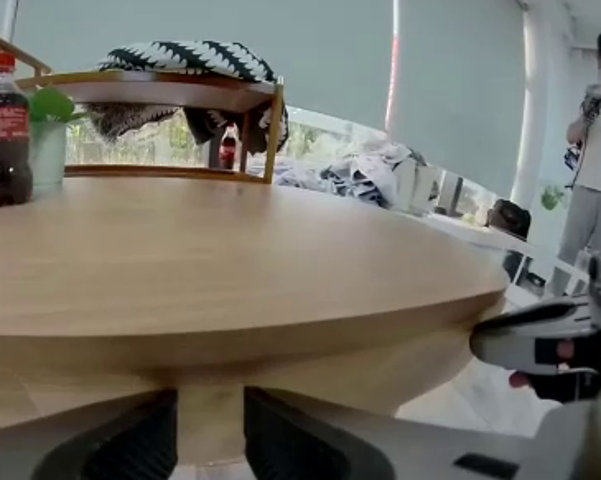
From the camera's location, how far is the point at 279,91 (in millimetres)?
573

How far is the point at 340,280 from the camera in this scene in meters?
0.14

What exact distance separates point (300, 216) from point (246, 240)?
90mm

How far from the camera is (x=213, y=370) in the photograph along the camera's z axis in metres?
0.08

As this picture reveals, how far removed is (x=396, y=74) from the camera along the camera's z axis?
1247 mm

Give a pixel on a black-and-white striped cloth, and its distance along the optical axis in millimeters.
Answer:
[186,61], 407 millimeters

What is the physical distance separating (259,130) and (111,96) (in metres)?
0.43

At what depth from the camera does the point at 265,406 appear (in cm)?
7.8

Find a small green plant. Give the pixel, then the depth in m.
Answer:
(50, 110), 0.221 m

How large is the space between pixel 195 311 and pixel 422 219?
144.0 cm

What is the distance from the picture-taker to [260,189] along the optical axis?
469 mm

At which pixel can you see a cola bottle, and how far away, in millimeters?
(4,130), 116 millimeters

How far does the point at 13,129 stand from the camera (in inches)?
4.93

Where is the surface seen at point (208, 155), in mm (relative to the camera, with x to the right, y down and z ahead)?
(-375, -377, 1008)

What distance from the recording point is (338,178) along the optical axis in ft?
4.16

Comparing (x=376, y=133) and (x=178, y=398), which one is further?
(x=376, y=133)

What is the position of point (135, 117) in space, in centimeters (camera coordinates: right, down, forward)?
(-48.1, -41.1, 63.6)

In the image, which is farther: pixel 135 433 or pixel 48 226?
pixel 48 226

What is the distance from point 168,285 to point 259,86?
1.884 feet

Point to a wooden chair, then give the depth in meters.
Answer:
(180,97), 0.585 meters

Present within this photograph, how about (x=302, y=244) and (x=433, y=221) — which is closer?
(x=302, y=244)
